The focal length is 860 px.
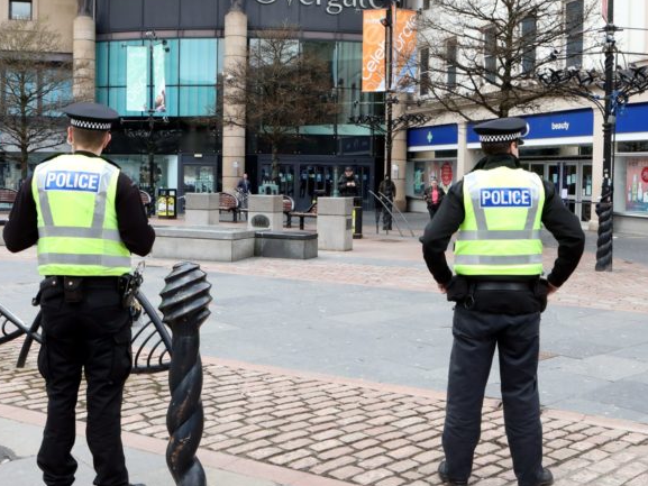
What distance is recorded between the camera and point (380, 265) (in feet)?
55.1

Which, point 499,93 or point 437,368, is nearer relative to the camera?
point 437,368

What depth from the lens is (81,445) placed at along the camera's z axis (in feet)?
17.1

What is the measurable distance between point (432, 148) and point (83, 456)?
3543 cm

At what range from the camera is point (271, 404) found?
636 centimetres

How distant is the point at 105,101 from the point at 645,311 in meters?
36.1

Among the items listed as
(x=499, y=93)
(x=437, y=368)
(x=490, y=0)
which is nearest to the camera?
(x=437, y=368)

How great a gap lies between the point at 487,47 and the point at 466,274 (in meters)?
18.9

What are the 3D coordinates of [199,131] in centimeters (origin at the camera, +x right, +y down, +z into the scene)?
(-637, -567, 4375)

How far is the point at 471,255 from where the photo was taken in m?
4.62

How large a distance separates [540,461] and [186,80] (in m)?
40.5

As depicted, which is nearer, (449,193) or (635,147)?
(449,193)

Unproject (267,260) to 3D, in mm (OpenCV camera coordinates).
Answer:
(-1111, 355, 16940)

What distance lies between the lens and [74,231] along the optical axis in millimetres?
4071

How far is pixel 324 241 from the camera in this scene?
19.9 m

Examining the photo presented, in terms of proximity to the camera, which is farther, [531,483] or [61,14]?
[61,14]

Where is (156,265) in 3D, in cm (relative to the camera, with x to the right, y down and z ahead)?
(-313, 42, 1599)

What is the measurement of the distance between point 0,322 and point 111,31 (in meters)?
35.9

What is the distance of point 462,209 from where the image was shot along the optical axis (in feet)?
15.3

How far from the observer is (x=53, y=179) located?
407 centimetres

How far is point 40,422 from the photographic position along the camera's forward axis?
5630mm

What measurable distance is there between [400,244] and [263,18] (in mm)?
23026

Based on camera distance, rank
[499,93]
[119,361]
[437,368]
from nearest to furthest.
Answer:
1. [119,361]
2. [437,368]
3. [499,93]
